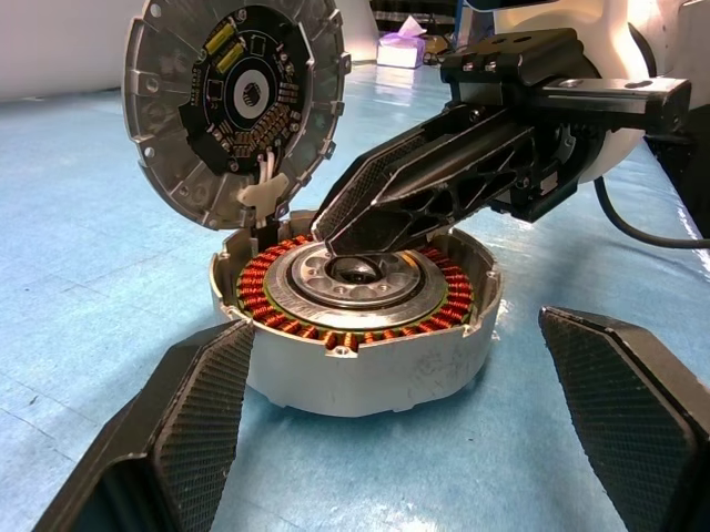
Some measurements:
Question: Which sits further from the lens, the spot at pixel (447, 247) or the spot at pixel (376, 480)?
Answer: spot at pixel (447, 247)

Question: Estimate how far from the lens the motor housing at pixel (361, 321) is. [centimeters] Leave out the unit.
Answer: 12.2

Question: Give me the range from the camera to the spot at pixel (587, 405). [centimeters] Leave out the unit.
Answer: 8.4

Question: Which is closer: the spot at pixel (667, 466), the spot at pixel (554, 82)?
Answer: spot at pixel (667, 466)

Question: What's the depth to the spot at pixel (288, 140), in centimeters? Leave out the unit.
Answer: 16.3

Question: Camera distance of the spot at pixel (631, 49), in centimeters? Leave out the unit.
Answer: 14.1

